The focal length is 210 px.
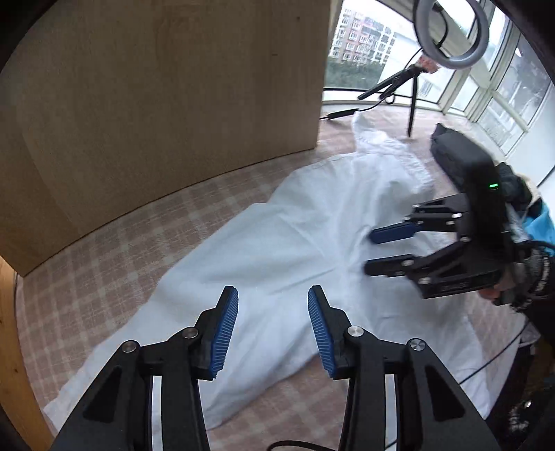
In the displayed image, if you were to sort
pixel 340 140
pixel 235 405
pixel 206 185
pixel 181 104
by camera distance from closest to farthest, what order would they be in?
1. pixel 235 405
2. pixel 181 104
3. pixel 206 185
4. pixel 340 140

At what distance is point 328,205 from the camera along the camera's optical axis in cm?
24.2

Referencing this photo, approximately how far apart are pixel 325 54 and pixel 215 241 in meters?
0.283

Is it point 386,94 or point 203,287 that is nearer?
point 203,287

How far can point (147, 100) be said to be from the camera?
0.163m

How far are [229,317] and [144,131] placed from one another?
21.8 centimetres

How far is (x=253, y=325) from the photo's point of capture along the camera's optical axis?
16.4 centimetres

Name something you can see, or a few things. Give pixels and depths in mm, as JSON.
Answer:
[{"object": "checked tablecloth", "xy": [104, 270], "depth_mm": 195}, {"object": "white shirt", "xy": [313, 243], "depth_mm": 215}, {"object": "tall wooden board", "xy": [173, 86], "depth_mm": 168}, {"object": "tripod", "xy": [413, 100], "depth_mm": 336}]

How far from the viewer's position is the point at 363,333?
0.231 ft

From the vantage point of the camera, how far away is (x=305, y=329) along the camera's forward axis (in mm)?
176

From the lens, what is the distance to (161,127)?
0.197 m

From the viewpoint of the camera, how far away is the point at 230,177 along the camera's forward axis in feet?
0.920

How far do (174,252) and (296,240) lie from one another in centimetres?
13.4

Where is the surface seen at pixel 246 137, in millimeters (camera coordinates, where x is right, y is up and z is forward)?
(-38, 131, 269)

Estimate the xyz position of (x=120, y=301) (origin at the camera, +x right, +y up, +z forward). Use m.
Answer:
(-0.170, -0.075, 0.183)

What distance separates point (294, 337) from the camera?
173 millimetres

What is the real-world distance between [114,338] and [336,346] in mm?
215

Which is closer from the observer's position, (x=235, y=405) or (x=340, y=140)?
(x=235, y=405)
